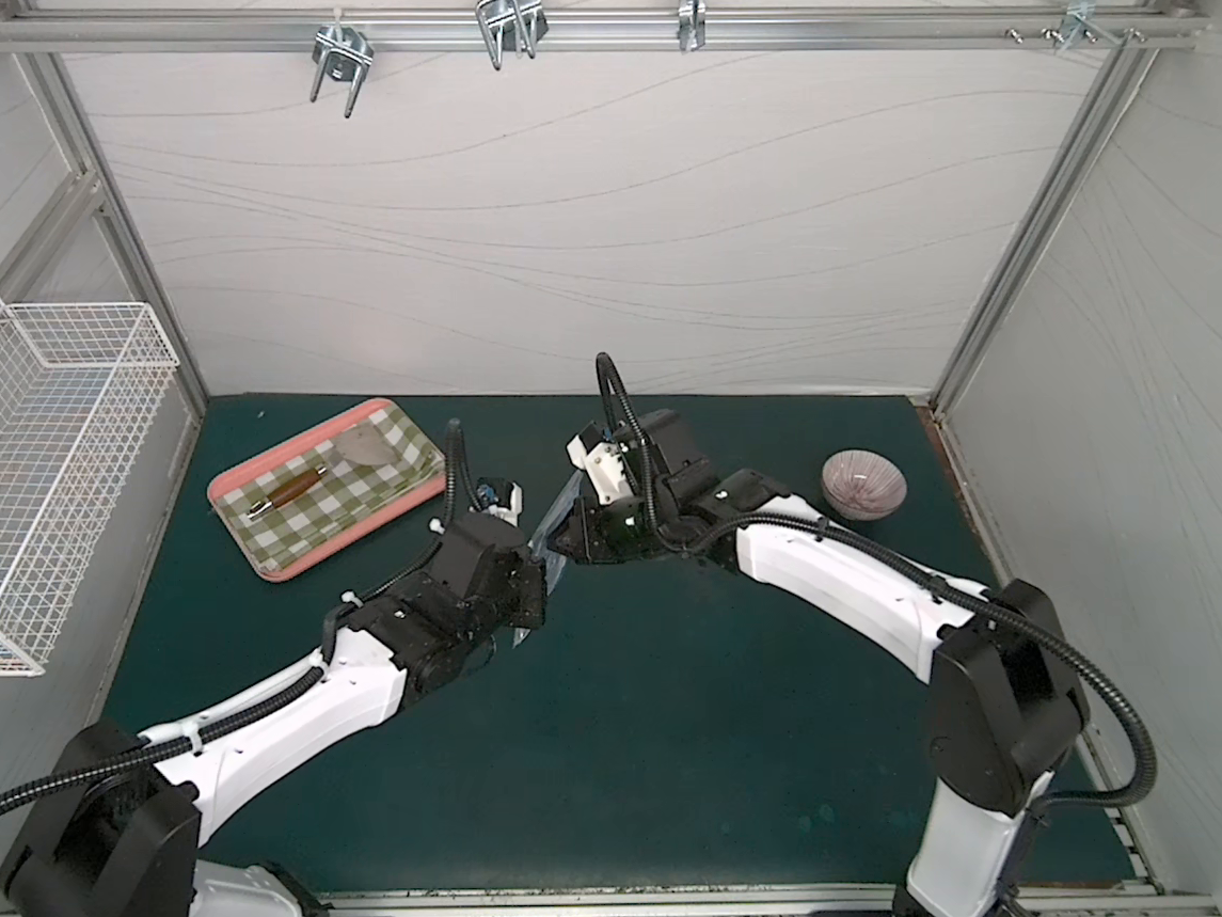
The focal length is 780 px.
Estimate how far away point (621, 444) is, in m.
0.703
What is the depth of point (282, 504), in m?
1.088
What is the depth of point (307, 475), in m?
1.112
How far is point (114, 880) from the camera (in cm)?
41.7
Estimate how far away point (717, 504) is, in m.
0.645
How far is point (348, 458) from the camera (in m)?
1.132
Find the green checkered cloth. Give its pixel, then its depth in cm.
(346, 477), 113.2 cm
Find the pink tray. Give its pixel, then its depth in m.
(288, 507), 1.093 m
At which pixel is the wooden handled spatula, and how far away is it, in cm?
(362, 442), 115.7 cm
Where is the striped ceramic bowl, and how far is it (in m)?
(861, 485), 1.116 m
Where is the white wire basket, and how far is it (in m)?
(26, 425), 0.770 m
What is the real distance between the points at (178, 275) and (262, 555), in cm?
40.5
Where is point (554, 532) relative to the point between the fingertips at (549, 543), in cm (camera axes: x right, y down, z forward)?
0.6, -1.5, -2.2
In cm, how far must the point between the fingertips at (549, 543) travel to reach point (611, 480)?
10.7
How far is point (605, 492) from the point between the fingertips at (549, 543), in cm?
11.0
